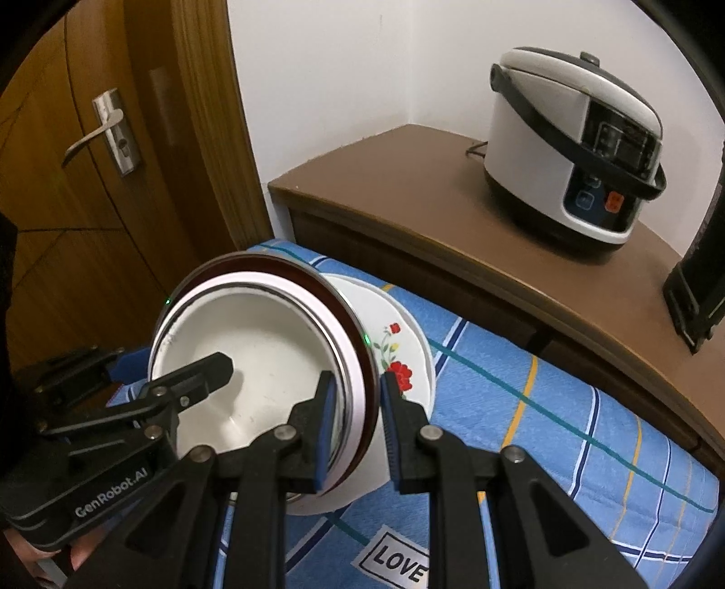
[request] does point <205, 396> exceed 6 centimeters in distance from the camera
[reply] Yes
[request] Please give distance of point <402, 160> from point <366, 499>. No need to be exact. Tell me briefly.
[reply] Just about 42 centimeters.
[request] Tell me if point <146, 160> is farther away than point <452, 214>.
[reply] Yes
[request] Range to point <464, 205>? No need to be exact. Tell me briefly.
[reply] It's about 28 centimeters away.
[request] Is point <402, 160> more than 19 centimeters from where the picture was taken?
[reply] Yes
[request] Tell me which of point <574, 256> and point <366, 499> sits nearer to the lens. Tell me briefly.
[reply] Point <366, 499> sits closer.
